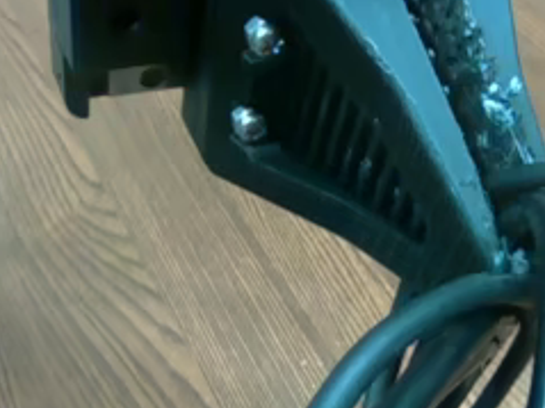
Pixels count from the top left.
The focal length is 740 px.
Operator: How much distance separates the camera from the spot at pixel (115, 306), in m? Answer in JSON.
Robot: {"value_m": 0.56}
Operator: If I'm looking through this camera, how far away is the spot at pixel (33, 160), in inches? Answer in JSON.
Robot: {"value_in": 27}
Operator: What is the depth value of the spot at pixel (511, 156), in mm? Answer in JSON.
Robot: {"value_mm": 123}
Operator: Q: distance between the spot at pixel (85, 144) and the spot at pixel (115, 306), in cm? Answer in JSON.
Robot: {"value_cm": 20}
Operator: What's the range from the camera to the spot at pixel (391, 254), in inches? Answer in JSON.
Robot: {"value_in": 5}
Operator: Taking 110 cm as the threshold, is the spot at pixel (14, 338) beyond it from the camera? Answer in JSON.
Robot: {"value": false}
